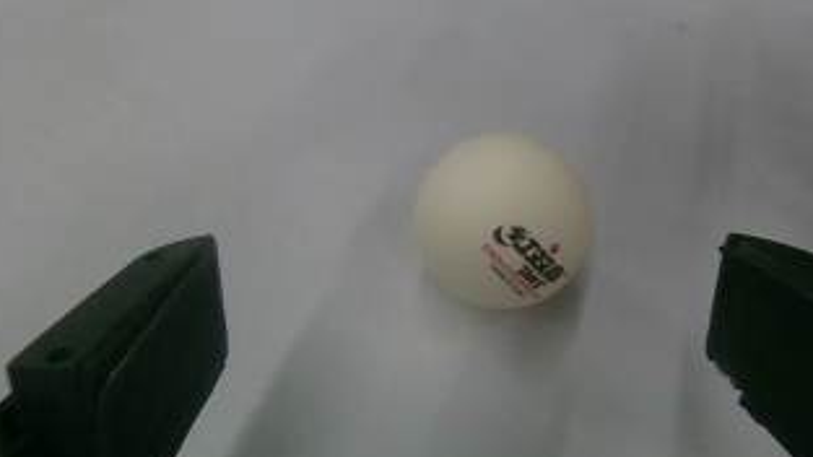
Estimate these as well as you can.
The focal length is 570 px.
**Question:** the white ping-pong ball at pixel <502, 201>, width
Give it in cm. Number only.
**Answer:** 3.7

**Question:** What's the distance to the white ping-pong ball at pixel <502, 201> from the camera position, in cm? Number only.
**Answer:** 11.2

